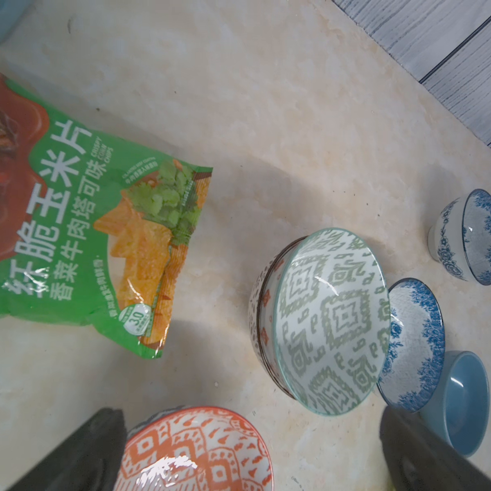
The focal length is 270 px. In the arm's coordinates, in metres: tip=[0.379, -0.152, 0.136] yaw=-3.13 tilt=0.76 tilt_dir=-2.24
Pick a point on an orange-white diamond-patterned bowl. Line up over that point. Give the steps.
Orange-white diamond-patterned bowl: at (199, 451)
Where the gripper would land: (164, 354)
Offset right in the image ≈ 0.029 m
Offset up in the image ≈ -0.068 m
Image right, in the arm's axes = (cos(yaw), sin(yaw)) = (cos(-3.13), sin(-3.13)) = (-1.000, -0.012)
Image up, in the arm's axes = (-sin(yaw), cos(yaw)) = (0.012, -1.000)
Move = offset right × image right + offset up × image up = 0.029 × (-1.000, -0.012) + (-0.068) × (0.012, -1.000) = (-0.030, 0.068) m
New position = tip + move = (0.379, -0.152) + (-0.030, 0.068) = (0.349, -0.084) m
Length of the move = √((-0.030)² + 0.068²) = 0.074 m
Lined up to begin with (within 0.02 m)? 0.074 ≥ 0.02, so no
